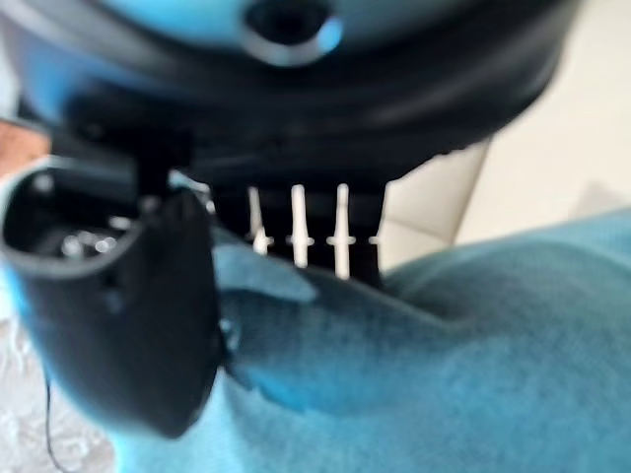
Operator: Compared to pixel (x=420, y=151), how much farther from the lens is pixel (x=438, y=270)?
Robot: 43 mm.
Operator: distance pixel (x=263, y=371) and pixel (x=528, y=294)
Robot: That's roughly 84 mm.
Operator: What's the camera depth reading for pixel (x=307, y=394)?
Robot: It's about 80 mm away.
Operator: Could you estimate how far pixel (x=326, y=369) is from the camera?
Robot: Looks like 81 mm.
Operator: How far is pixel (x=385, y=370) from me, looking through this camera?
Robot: That's 83 mm.
